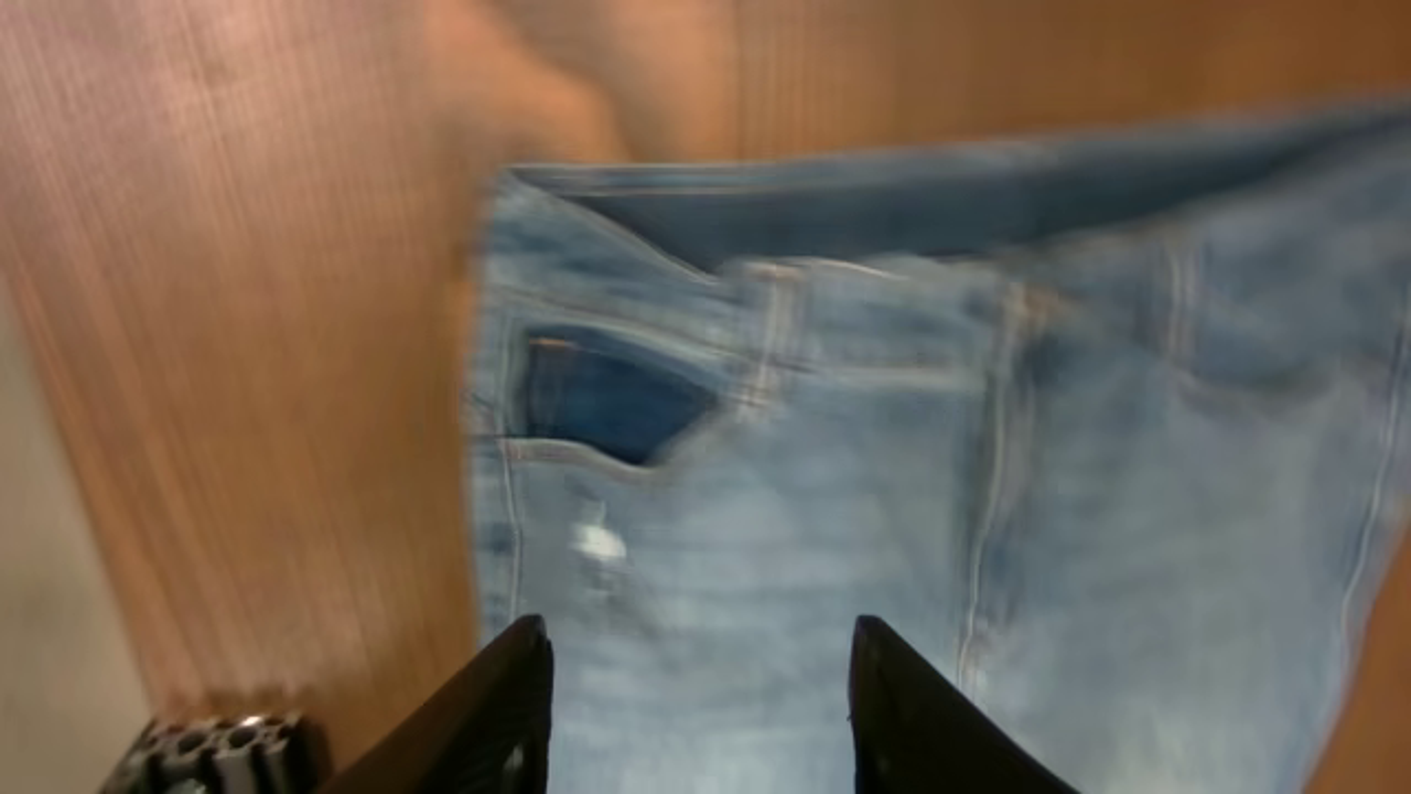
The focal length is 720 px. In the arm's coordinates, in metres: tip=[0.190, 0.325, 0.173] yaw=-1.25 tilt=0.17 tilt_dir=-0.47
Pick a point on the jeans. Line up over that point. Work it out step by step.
Jeans: at (966, 389)
Where the gripper would land: (644, 326)
Offset right in the image ≈ 0.133 m
Offset up in the image ≈ -0.029 m
Image right, in the arm's axes = (cos(yaw), sin(yaw)) = (cos(-1.25), sin(-1.25)) = (0.315, -0.949)
Image up, in the arm's axes = (-sin(yaw), cos(yaw)) = (0.949, 0.315)
Move = offset right · image right + offset up · image up = 0.133 · (0.315, -0.949) + (-0.029) · (0.949, 0.315) = (0.014, -0.135) m
New position = tip + move = (0.190, 0.325) + (0.014, -0.135) = (0.204, 0.190) m
Length of the move = √(0.014² + (-0.135)²) = 0.136 m
Lined up before the move (within 0.02 m)? 0.136 ≥ 0.02, so no
